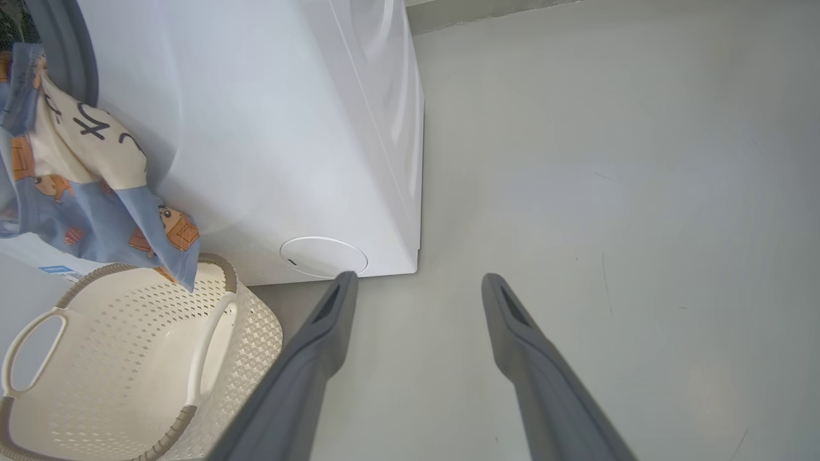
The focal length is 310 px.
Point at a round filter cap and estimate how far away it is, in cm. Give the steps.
Pixel: (323, 255)
Opposite edges: (280, 250), (367, 264)
Size in pixels = √((367 − 280)² + (264 − 250)²) = 88 px
True size ≈ 10.6 cm
Depth = focal length × true size ÷ size in pixels = 310 × 10.6 ÷ 88 = 37.3 cm
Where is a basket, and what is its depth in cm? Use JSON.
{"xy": [128, 358], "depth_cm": 45.3}
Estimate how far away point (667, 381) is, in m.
0.305
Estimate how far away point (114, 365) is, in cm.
43.5
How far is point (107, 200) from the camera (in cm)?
26.7
